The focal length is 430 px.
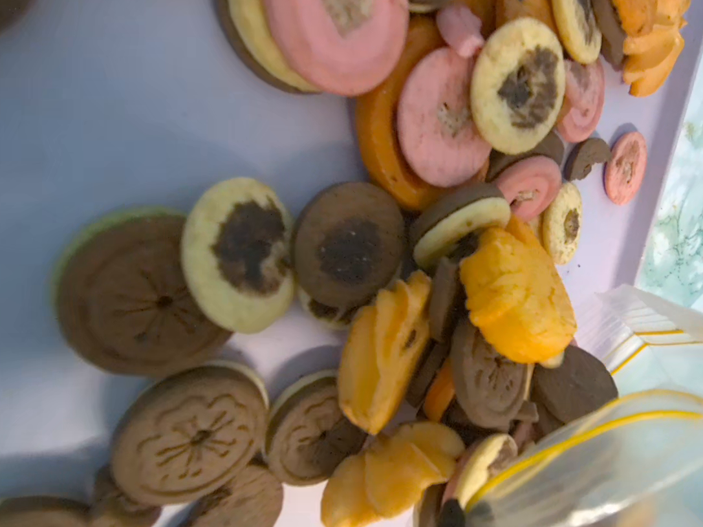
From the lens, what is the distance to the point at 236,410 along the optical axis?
0.111 metres

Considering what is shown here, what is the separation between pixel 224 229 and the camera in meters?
0.095

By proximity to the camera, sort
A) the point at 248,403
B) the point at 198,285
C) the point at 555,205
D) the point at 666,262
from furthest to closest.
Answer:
the point at 666,262, the point at 555,205, the point at 248,403, the point at 198,285

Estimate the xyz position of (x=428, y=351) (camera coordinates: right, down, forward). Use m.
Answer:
(0.022, 0.022, 0.116)

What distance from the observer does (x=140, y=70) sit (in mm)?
96

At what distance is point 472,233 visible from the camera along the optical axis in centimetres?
11.6

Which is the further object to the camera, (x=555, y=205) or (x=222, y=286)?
(x=555, y=205)

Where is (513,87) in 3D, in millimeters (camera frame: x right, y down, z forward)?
(43, -43, 109)

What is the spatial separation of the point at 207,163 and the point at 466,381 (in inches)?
2.95

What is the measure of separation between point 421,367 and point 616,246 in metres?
0.146

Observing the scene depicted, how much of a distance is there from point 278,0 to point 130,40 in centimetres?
2.8

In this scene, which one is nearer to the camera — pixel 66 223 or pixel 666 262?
pixel 66 223

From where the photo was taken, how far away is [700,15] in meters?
0.169

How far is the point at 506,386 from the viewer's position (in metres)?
0.109

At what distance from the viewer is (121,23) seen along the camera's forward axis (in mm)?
92

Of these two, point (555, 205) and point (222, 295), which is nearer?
point (222, 295)

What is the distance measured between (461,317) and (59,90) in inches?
3.56

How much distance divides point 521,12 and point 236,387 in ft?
0.380

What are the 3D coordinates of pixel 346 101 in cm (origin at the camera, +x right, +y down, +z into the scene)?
(0.0, -3.8, 11.4)

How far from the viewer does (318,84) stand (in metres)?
0.097

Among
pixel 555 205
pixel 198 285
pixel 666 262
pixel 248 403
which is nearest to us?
pixel 198 285

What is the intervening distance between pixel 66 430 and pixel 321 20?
0.096 metres

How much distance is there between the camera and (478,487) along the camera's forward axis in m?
0.089
